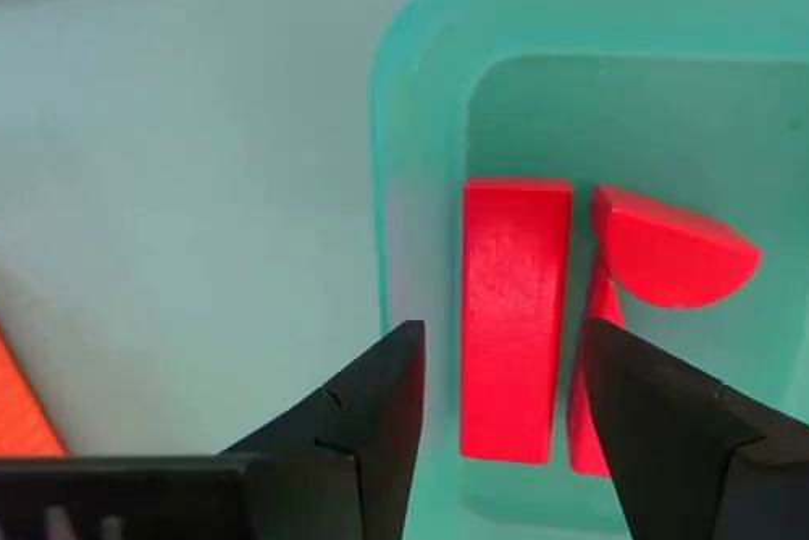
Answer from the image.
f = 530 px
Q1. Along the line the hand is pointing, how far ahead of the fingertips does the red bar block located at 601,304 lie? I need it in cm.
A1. Something like 2.7 cm.

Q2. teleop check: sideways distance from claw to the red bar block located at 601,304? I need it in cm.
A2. Looks like 2.4 cm to the right.

